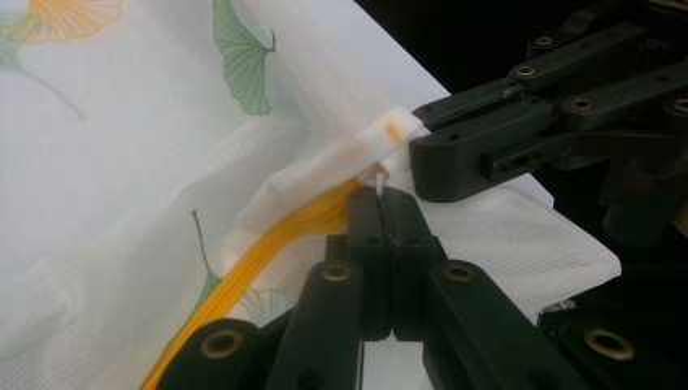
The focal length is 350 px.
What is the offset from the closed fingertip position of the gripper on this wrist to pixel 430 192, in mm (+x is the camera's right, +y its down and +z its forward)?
(19, -7, 6)

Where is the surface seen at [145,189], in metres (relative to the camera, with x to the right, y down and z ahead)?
(-0.081, -0.002, 0.143)

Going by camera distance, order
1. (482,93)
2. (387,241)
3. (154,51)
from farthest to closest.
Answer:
1. (154,51)
2. (482,93)
3. (387,241)

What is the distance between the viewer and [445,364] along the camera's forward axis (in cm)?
6.6

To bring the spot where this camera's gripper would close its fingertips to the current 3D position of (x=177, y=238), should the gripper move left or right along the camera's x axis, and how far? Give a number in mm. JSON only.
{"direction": "left", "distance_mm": 67}

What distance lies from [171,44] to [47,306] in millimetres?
132

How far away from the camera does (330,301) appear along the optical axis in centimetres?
6.4

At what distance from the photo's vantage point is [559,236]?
0.129 meters

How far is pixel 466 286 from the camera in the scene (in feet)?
0.218

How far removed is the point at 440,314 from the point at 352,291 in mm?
17

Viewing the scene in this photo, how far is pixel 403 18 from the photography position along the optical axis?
1.015 ft

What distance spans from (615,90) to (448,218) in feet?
0.274

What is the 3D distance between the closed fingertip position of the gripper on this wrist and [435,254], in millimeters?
37

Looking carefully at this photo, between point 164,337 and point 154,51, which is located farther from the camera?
point 154,51

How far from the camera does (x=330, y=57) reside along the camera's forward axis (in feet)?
0.392

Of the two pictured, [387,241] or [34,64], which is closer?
[387,241]

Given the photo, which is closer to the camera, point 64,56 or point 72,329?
point 72,329

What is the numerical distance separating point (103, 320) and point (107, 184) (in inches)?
2.44

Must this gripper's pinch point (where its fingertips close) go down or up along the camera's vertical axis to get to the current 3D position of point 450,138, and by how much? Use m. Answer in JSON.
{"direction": "up", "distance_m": 0.024}

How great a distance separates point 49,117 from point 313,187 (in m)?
0.109

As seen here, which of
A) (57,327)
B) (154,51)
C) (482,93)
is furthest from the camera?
(154,51)

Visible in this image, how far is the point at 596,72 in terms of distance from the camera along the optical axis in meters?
0.160

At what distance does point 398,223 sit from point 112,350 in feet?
0.280

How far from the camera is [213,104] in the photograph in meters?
0.177

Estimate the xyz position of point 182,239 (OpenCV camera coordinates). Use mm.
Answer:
(-55, 15, 120)

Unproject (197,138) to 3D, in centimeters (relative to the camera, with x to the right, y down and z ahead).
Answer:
(-6.8, -2.6, 16.4)

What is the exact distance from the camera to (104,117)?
14.7 cm
